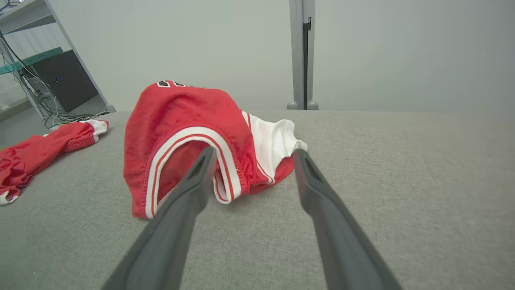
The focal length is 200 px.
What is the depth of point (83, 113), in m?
1.731
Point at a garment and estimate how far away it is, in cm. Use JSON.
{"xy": [188, 118], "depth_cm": 20.6}
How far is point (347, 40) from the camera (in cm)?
55.5
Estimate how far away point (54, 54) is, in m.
1.551
